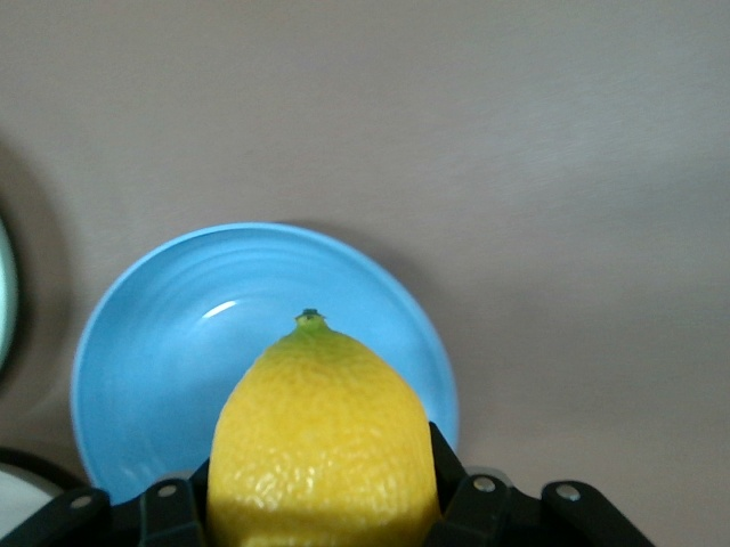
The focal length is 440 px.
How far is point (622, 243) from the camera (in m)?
0.229
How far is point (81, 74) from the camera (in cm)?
23.9
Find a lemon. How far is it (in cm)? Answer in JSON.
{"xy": [325, 446], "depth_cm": 10.8}
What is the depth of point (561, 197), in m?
0.229
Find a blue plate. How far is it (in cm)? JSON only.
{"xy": [161, 365], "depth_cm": 24.2}
